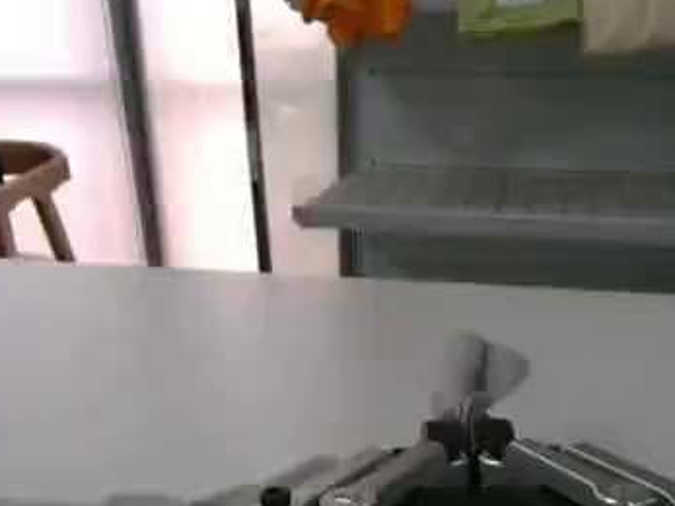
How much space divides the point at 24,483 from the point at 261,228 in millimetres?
781

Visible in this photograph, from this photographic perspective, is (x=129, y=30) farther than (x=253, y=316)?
Yes

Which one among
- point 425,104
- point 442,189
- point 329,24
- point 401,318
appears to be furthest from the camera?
point 425,104

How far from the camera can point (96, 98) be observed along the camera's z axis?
2.01 m

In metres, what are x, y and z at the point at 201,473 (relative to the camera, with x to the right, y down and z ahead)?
(-0.067, 0.111, 0.332)

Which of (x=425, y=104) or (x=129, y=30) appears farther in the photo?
(x=129, y=30)

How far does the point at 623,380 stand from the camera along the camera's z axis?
0.39 metres

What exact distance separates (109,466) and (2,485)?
0.05m

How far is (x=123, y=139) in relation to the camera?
2.00 meters

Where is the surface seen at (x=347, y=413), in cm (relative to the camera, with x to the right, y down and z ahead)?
(0.6, 9.4, 37.7)

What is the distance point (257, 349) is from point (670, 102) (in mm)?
1161

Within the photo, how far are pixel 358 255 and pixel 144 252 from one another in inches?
31.42

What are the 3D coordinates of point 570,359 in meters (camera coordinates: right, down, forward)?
(0.160, 0.073, 0.422)

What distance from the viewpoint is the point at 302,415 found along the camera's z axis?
1.243 ft

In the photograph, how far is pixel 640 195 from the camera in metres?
1.15

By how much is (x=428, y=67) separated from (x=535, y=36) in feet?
1.49

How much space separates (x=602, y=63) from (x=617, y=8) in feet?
1.28

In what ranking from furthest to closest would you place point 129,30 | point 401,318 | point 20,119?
point 20,119, point 129,30, point 401,318

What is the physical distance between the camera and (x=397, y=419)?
1.205 feet

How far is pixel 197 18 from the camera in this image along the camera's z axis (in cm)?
181.8

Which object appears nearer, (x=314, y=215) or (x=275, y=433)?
(x=275, y=433)

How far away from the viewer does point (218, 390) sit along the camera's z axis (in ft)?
1.37

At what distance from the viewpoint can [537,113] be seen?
1365 mm
